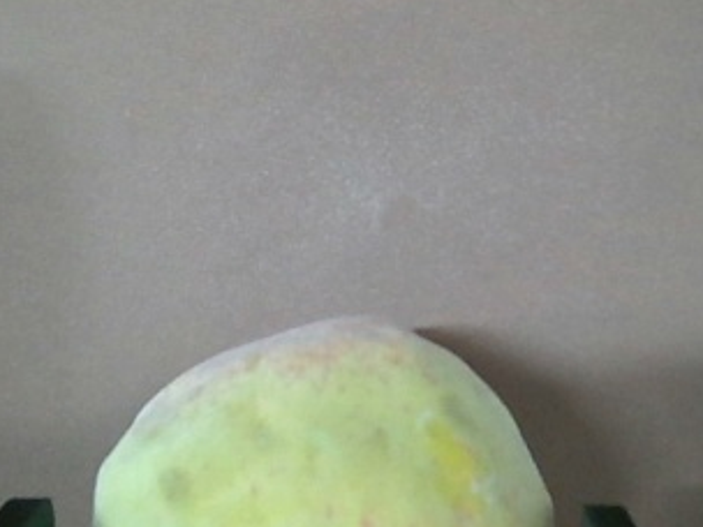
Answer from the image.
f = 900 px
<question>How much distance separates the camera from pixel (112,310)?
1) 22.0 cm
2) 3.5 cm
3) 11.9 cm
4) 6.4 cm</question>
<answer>1</answer>
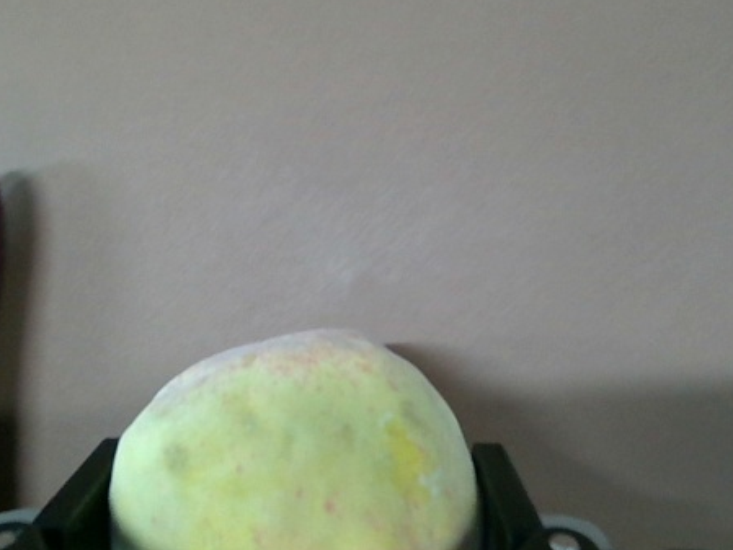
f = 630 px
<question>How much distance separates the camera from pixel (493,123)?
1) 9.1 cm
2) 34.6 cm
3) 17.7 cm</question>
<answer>3</answer>
